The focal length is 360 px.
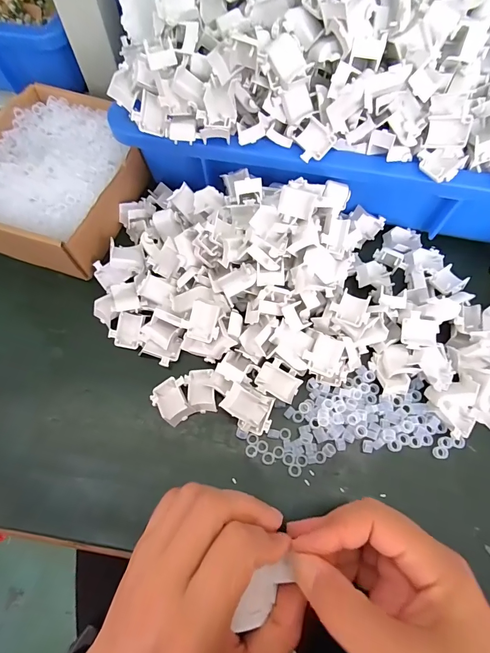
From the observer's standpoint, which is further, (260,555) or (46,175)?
(46,175)

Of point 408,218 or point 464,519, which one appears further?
point 408,218

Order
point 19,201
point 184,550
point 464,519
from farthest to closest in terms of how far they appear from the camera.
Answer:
point 19,201, point 464,519, point 184,550

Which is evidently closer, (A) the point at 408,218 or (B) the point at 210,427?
(B) the point at 210,427

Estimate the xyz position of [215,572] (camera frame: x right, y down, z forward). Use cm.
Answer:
(-1.3, 11.2, 16.4)

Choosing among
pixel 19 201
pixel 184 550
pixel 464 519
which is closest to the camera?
pixel 184 550

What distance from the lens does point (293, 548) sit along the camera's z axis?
7.60 inches

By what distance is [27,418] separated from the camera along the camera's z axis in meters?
0.28

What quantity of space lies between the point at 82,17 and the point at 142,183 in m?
0.15

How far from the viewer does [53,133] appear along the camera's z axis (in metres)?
0.35

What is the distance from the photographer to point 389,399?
0.915 feet

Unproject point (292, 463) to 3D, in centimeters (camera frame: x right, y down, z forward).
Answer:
(3.5, 10.0, 26.1)

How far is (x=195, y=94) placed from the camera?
0.883ft

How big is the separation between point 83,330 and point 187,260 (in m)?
0.11

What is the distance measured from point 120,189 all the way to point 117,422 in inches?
8.15

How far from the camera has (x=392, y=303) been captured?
0.29m

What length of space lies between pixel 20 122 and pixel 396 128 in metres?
0.35

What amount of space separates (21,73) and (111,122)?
0.648ft

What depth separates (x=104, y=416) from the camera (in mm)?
276

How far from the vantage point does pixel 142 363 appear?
0.29 meters

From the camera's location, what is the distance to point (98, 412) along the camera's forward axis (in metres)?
0.28

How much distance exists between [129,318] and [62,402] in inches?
3.27

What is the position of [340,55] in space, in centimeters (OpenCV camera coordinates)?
(6.5, -18.5, 24.4)
